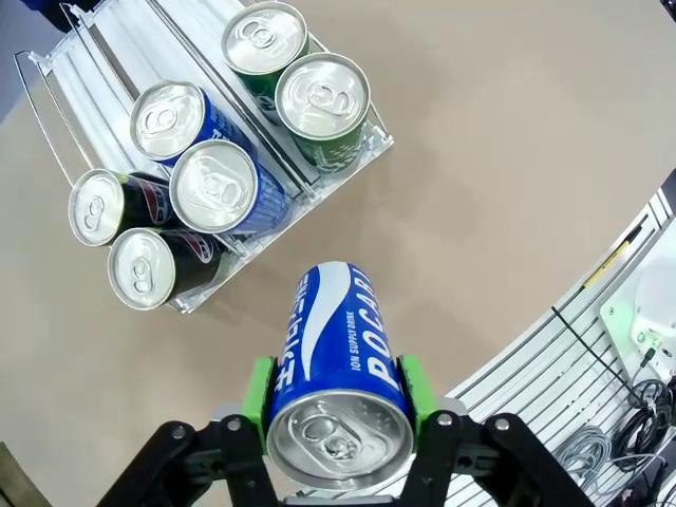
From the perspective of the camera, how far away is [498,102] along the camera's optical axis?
1.089 ft

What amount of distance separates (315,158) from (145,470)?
228 mm

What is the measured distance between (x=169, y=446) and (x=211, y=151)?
6.19 inches

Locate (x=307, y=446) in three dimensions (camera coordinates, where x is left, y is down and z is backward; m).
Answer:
(0.010, 0.062, -0.114)

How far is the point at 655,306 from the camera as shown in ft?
1.378

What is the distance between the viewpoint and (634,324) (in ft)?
1.506

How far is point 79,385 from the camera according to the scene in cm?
35.6

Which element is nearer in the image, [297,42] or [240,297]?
[297,42]

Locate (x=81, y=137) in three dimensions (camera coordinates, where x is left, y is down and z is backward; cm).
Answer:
(28.4, -13.1, -33.8)

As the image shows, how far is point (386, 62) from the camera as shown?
33.1cm

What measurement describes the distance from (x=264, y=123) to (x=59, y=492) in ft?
1.907

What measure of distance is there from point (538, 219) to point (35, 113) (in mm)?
586

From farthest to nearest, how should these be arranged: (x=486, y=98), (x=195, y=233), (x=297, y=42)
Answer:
(x=486, y=98) → (x=195, y=233) → (x=297, y=42)

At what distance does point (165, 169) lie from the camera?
329mm

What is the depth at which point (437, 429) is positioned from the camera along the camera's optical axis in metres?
0.099

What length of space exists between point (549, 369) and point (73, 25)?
797mm

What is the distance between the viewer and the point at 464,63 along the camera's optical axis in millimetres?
330

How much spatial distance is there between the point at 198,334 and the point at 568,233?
0.384m

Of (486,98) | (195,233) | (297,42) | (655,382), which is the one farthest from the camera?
(655,382)

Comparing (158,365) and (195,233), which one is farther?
(158,365)

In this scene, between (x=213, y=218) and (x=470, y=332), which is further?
(x=470, y=332)

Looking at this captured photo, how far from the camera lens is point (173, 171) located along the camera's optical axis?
19.6 cm

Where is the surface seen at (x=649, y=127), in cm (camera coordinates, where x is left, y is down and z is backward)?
(-37.4, -15.6, -32.9)
